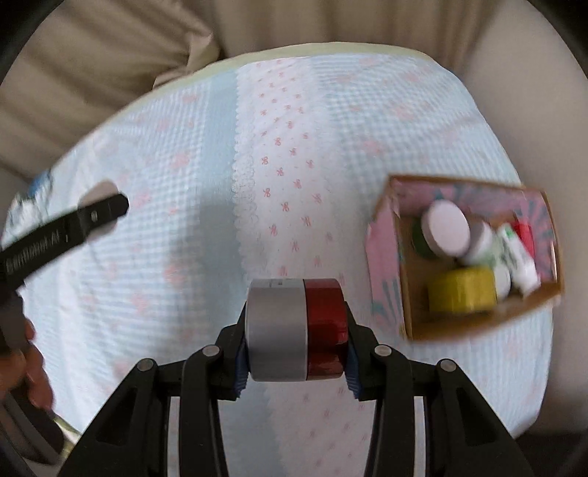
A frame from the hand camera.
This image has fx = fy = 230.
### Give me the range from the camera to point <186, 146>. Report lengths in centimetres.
About 37.8 centimetres.

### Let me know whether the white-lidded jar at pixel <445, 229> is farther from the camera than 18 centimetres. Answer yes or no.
Yes.

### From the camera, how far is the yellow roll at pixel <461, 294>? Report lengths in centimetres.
The yellow roll at pixel <461, 294> sits about 19.3 centimetres away.

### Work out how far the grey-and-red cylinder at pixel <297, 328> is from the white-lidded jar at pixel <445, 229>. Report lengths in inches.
I'd say 9.6 inches.

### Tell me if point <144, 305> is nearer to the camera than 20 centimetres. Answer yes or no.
No.

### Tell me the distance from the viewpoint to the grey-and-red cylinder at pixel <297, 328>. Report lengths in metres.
The depth is 0.088 metres.

